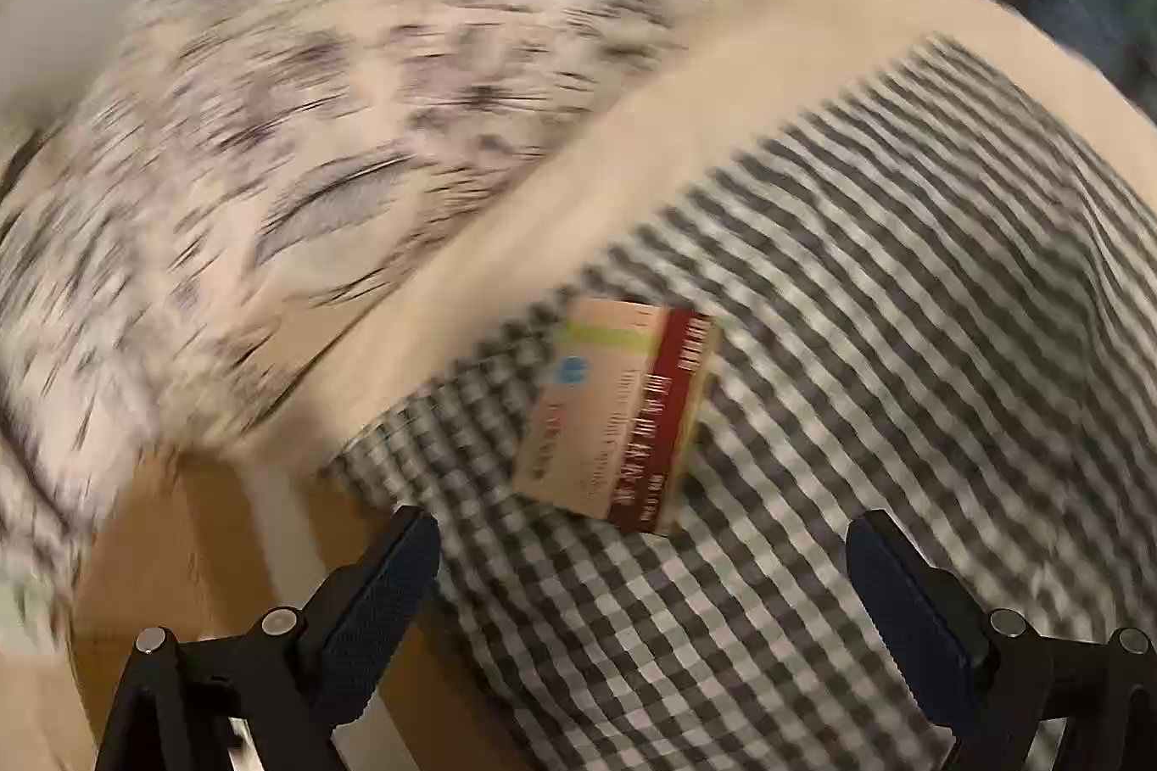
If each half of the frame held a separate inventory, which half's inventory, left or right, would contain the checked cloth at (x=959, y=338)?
Right.

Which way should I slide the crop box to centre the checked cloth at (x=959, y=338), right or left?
Right.

